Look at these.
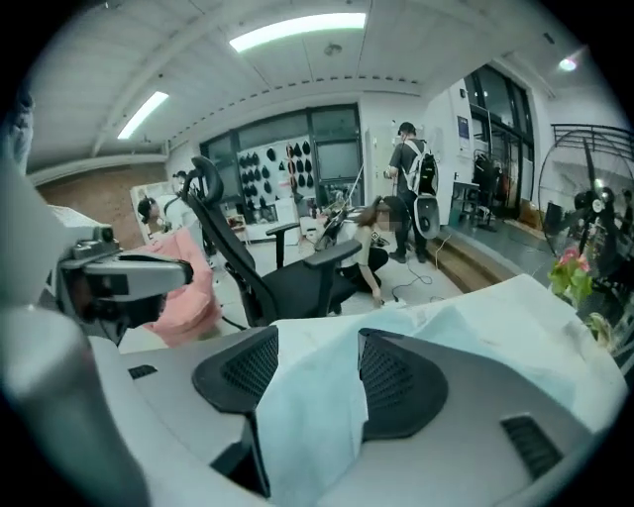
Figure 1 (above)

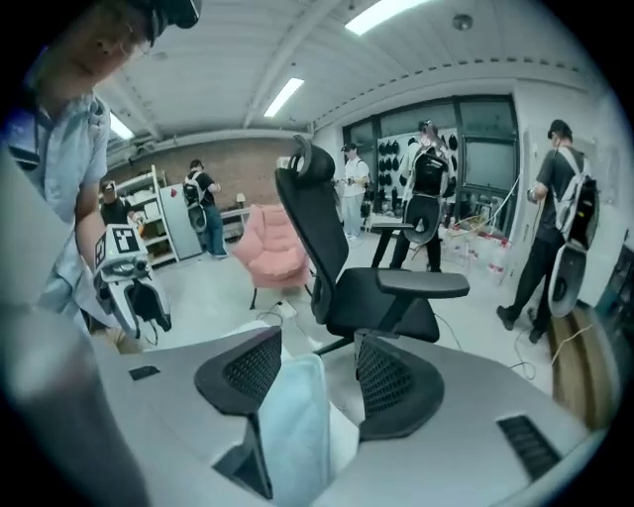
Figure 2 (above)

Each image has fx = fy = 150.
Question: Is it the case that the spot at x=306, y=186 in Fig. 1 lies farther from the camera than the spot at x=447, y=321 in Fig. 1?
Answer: Yes

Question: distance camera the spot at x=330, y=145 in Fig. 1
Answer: 2.47 metres

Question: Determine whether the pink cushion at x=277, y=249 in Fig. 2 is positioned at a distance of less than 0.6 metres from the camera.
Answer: No

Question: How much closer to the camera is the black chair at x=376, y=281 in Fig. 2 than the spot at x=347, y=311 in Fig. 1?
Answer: 0.83 metres

